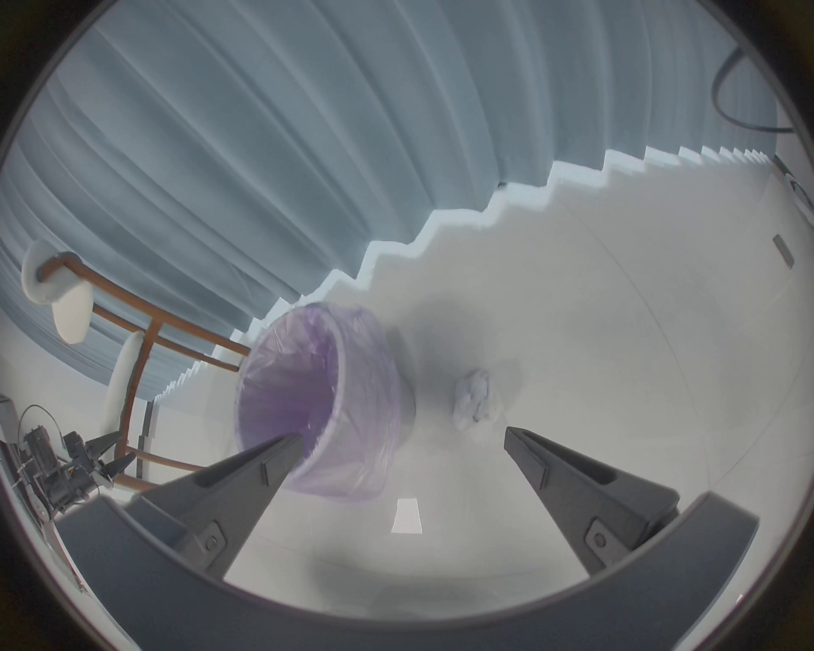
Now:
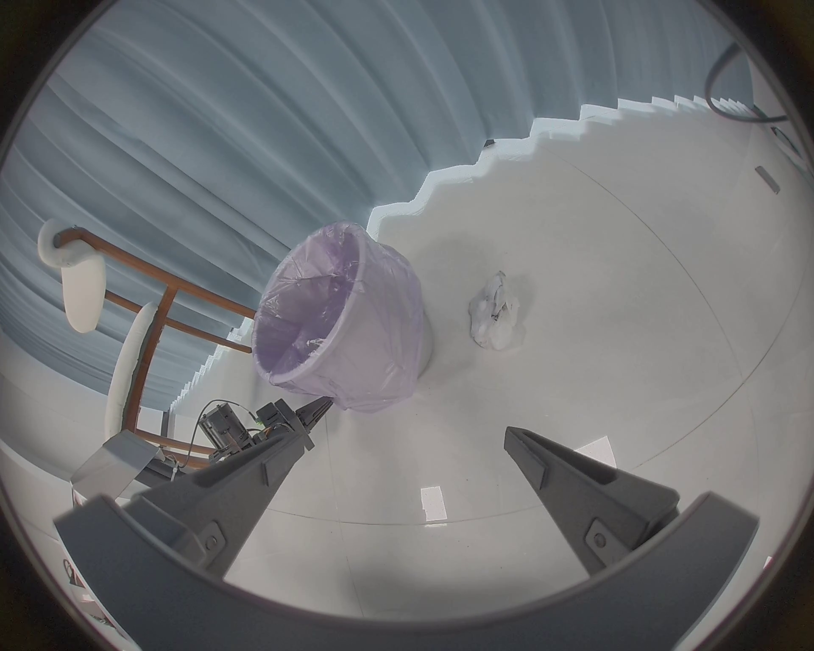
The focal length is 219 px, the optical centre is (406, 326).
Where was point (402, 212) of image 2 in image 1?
[400, 252]
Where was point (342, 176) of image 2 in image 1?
[338, 210]
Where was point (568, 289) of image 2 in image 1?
[558, 383]
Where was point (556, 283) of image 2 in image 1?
[547, 375]
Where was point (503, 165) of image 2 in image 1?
[513, 213]
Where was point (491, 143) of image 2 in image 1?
[504, 185]
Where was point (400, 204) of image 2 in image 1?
[399, 244]
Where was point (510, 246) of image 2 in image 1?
[506, 322]
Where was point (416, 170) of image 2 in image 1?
[419, 210]
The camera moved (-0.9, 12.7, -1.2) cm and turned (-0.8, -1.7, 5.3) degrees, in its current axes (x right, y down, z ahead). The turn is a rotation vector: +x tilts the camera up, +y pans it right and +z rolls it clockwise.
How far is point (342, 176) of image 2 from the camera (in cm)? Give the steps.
In image 1: (338, 210)
Lens distortion: too large to triangulate
Estimated depth ≈ 52.2 cm
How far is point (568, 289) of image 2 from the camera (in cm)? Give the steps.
In image 1: (558, 383)
Lens distortion: too large to triangulate
Estimated depth ≈ 31.0 cm
